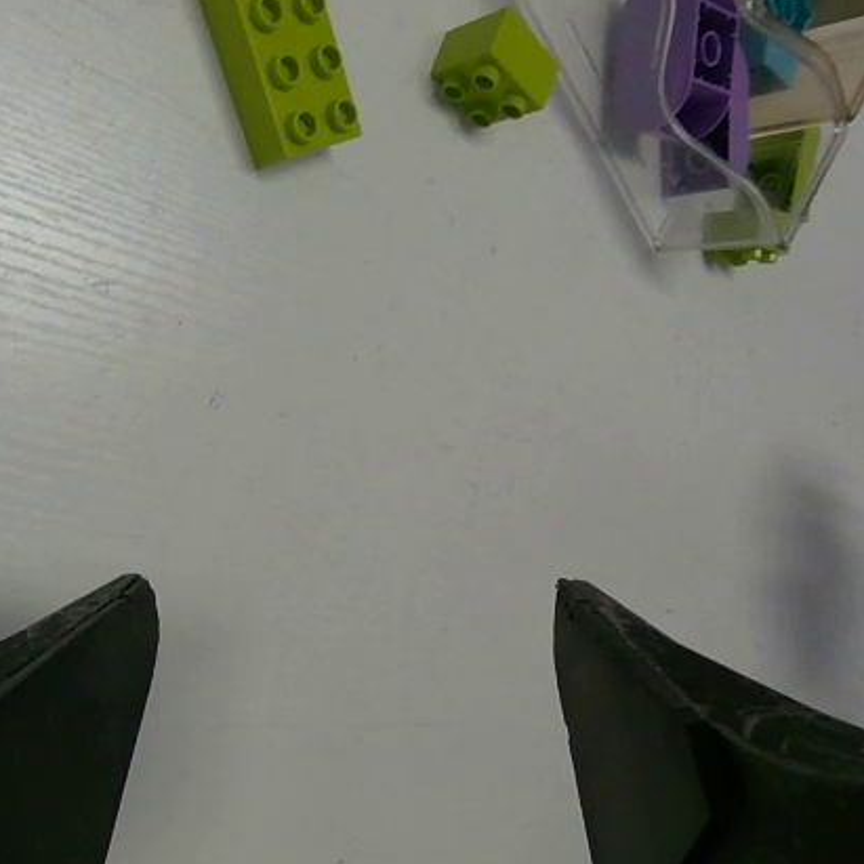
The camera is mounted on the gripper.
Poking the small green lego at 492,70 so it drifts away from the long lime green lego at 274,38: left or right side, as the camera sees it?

left

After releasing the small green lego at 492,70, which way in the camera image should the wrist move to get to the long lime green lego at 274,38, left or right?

left

